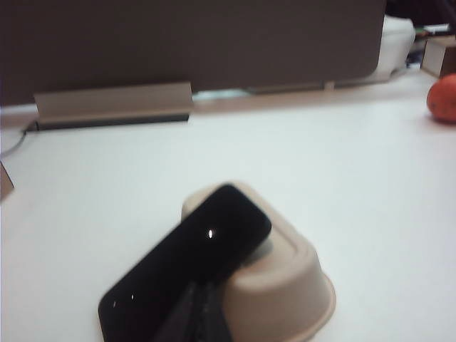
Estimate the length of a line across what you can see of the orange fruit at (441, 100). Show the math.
True size ≈ 7.3 cm
Edges: (441, 78), (441, 120)
Size in pixels = 120 - 78 = 42 px
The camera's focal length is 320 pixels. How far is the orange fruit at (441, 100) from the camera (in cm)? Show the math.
Depth = focal length × true size / size in pixels = 320 × 7.3 / 42 = 55.6 cm
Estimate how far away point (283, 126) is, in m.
0.628
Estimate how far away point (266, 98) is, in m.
0.783
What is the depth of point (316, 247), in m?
0.345
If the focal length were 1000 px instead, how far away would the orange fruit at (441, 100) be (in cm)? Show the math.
Depth = focal length × true size / size in pixels = 1000 × 7.3 / 42 = 173.8 cm
